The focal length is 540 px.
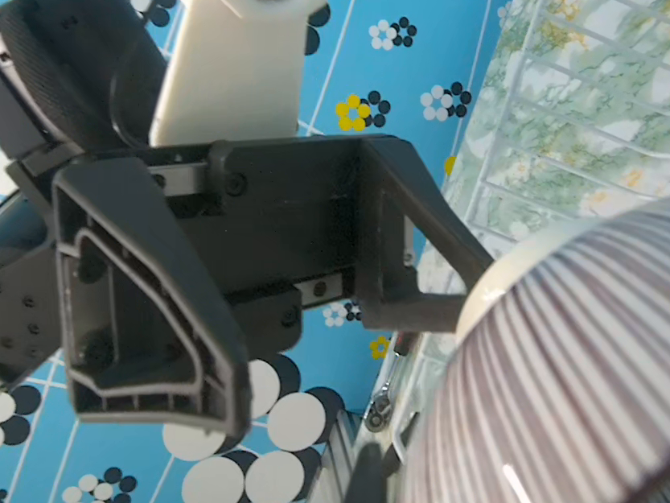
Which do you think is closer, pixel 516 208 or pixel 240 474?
pixel 516 208

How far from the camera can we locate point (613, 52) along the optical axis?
0.398m

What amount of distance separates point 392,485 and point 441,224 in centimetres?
8.7

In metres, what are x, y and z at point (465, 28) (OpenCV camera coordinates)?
(0.180, -0.285, 0.686)

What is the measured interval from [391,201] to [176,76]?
81mm

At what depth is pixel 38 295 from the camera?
0.826 ft

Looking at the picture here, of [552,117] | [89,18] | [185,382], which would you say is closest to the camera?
[185,382]

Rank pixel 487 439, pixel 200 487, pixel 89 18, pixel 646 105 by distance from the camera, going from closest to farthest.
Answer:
pixel 487 439 → pixel 89 18 → pixel 646 105 → pixel 200 487

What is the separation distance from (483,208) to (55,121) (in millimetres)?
417

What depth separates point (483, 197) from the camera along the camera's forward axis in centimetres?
54.8

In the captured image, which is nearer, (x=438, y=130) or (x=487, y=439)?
(x=487, y=439)

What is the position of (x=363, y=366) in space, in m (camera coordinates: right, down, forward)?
(0.048, 0.145, 0.783)

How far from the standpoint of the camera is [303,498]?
32.12 inches

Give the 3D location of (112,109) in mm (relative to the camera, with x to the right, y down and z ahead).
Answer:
(-88, -55, 222)

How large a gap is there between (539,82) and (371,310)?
0.388 metres

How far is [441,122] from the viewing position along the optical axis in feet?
2.344

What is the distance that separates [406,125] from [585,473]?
685mm

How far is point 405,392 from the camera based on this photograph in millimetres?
602

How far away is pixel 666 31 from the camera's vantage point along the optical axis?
0.345 metres

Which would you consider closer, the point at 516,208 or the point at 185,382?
the point at 185,382

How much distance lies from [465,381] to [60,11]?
206mm

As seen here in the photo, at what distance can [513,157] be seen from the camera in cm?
51.0

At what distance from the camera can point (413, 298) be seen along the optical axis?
0.186m
